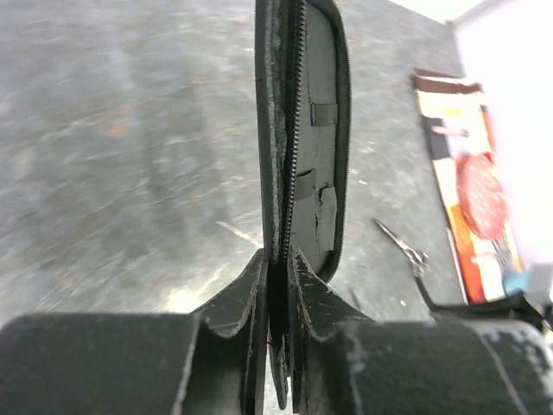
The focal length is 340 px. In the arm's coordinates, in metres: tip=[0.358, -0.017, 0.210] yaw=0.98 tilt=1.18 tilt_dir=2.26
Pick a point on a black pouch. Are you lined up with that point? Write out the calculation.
Black pouch: at (300, 26)
Spot straight below the gripper: (151, 266)
Offset right in the image ≈ -0.018 m (measured in the arm's xy plane; from this camera angle, the point appears right of the landing spot)
Offset up in the image ≈ 0.078 m
Image right, in the arm's axes = (cos(yaw), sin(yaw)) = (cos(0.98), sin(0.98)) = (0.557, 0.830)
Image up, in the arm's axes = (-sin(yaw), cos(yaw)) = (-0.830, 0.557)
Move = offset right * image right + offset up * image up = -0.018 * (0.557, 0.830) + 0.078 * (-0.830, 0.557) = (-0.075, 0.029) m
New position = tip + move = (0.358, -0.017) + (-0.075, 0.029) = (0.283, 0.012) m
Length of the move = sqrt((-0.075)^2 + 0.029^2) = 0.080 m
Lined up (within 0.02 m)? 0.080 >= 0.02, so no
